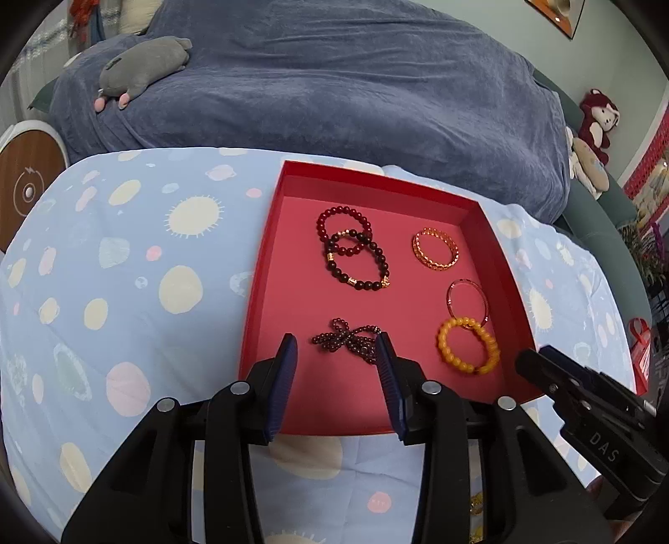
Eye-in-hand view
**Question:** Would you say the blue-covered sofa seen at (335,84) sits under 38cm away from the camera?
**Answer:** No

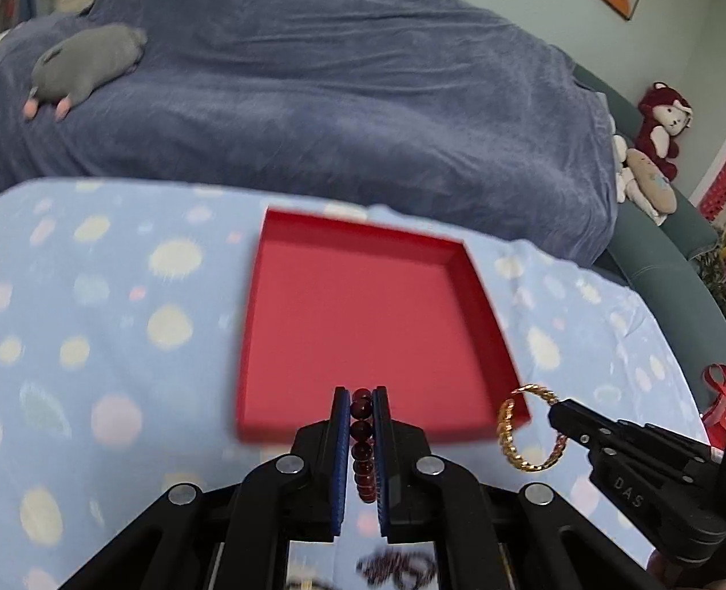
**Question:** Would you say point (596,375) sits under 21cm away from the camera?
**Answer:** No

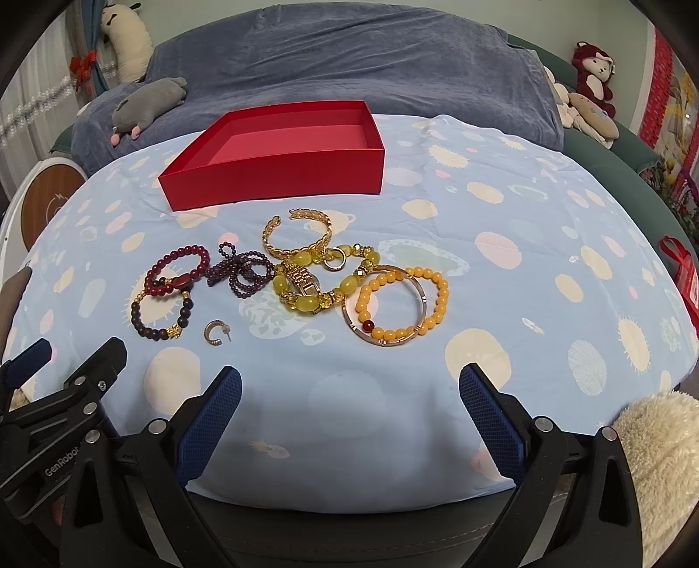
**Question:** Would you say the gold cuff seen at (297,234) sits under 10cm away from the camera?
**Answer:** No

